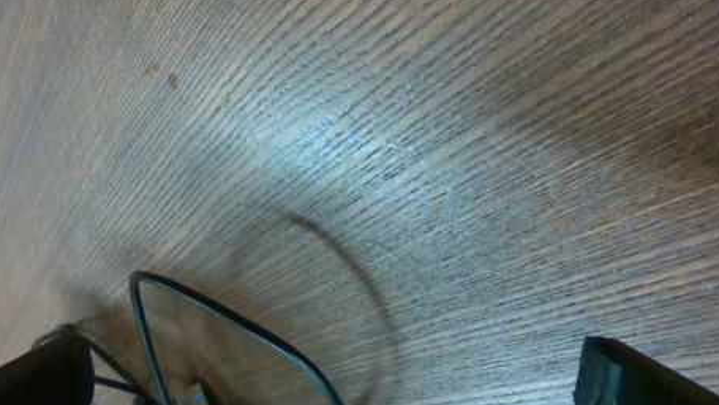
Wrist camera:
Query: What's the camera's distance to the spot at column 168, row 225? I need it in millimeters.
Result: Close to 220 millimeters.
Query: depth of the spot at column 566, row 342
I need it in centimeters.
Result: Maybe 13.5 centimeters.
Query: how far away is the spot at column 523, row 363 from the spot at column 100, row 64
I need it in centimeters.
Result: Just about 19.6 centimeters.
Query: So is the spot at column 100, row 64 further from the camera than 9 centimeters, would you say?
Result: Yes.
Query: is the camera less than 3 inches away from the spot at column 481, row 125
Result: No.
